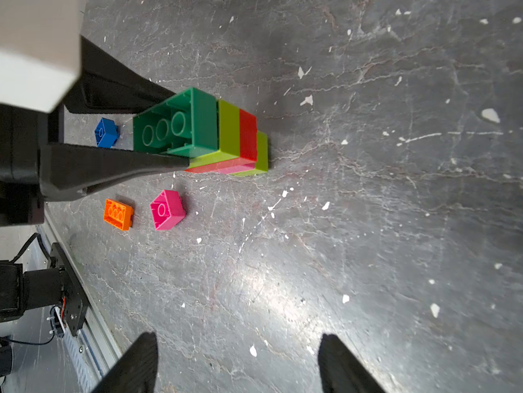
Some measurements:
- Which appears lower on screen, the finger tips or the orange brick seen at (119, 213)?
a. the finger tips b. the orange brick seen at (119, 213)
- a.
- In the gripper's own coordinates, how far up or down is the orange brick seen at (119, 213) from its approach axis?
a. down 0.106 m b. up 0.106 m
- a.
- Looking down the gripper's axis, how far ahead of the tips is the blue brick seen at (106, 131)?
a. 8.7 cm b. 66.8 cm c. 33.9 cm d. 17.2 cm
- c.
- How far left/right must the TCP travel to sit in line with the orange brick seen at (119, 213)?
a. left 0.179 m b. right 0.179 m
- a.
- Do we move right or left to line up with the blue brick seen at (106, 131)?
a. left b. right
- a.
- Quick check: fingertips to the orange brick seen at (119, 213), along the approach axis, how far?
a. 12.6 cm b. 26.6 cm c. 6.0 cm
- b.
